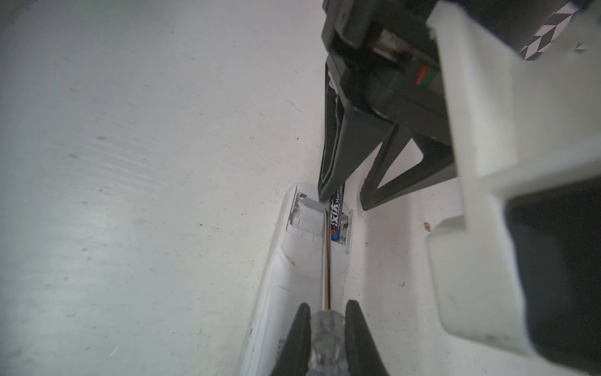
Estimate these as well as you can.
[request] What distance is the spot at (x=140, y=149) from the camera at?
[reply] 4.9 inches.
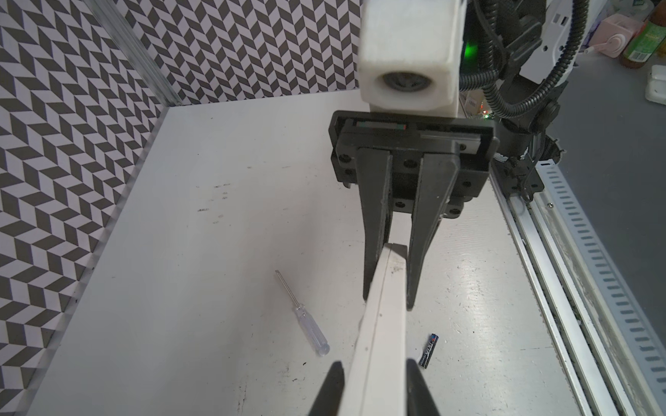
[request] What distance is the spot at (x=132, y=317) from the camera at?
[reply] 16.2 inches.
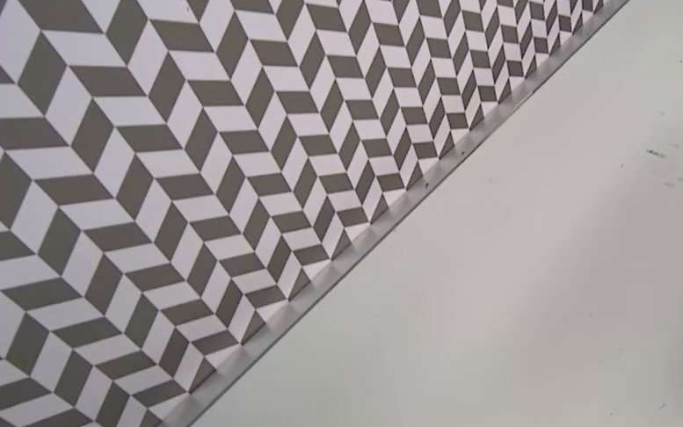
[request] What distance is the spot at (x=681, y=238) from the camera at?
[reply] 17.3 inches.
